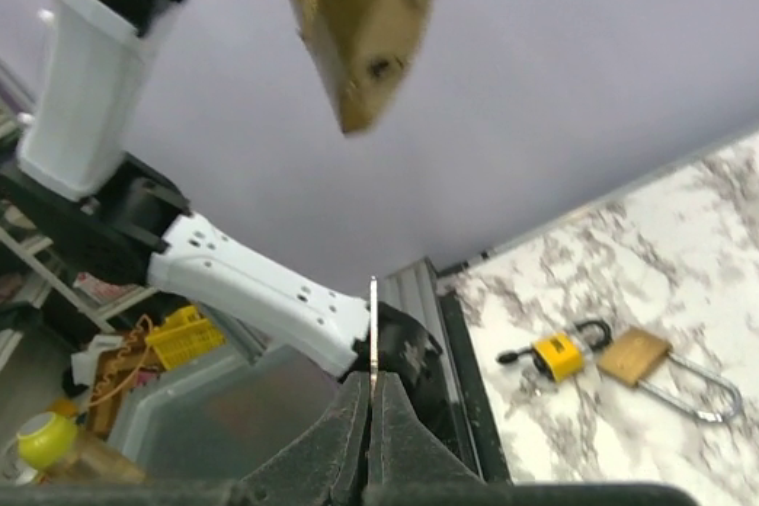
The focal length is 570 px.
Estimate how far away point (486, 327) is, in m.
0.68
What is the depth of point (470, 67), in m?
0.68
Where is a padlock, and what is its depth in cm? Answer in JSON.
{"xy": [639, 351], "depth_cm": 53.5}
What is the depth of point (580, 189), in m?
0.79
